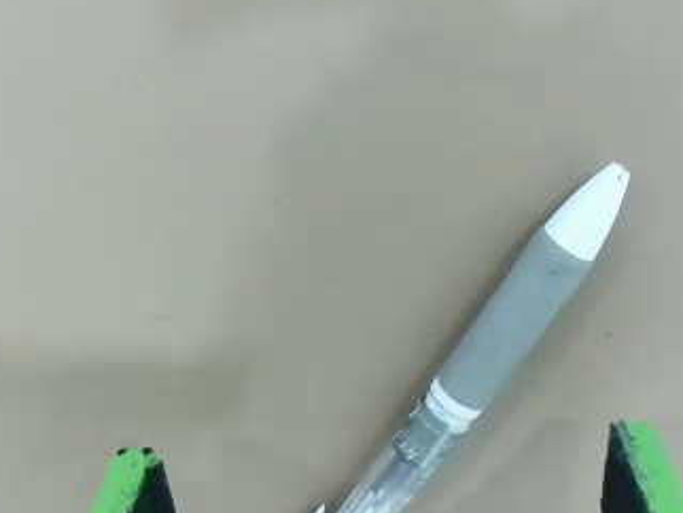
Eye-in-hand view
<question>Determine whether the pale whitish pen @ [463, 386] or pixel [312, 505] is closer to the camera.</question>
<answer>the pale whitish pen @ [463, 386]</answer>
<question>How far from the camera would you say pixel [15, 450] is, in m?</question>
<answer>I'd estimate 0.161 m.</answer>
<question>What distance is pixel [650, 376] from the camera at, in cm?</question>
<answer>14.7 cm, roughly.</answer>
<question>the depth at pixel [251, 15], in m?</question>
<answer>The camera is 0.120 m from pixel [251, 15].</answer>
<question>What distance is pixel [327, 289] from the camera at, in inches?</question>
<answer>I'd estimate 5.5 in.</answer>
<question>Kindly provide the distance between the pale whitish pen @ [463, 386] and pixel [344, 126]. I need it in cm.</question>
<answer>I'd say 5.3 cm.</answer>
